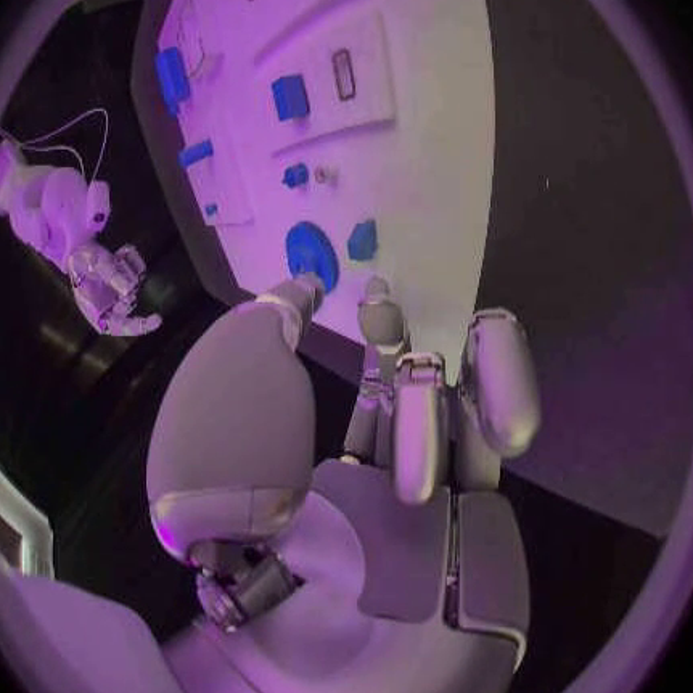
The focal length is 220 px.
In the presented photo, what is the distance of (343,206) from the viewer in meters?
0.15

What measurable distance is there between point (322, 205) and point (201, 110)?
19.3 centimetres

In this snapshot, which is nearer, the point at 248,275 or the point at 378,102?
the point at 378,102

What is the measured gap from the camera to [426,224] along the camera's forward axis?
4.82 inches

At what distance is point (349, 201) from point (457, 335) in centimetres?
11.3

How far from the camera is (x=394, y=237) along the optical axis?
0.14m

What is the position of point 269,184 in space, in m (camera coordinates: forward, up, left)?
(0.179, 0.124, 0.073)

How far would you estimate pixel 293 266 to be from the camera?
207 millimetres

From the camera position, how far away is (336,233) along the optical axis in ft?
0.57

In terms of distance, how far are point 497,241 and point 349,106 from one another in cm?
10.5

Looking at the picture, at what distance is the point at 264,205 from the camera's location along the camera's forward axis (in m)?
0.20

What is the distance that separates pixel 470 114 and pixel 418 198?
0.05 m

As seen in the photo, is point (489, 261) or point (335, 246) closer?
point (489, 261)

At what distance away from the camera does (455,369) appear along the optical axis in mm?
173

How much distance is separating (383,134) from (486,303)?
0.348 feet

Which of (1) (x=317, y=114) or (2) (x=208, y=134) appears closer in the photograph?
(1) (x=317, y=114)

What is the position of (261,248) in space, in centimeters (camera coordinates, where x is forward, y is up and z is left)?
(25.8, 10.1, 10.9)

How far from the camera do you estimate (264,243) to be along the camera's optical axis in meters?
0.25

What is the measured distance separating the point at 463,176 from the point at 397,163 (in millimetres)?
38

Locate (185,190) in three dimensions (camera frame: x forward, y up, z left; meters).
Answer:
(0.309, 0.239, 0.306)

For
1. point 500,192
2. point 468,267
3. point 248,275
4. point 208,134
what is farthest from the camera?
point 248,275

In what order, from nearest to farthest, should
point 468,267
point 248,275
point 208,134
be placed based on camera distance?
point 468,267, point 208,134, point 248,275

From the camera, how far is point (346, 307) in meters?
0.22
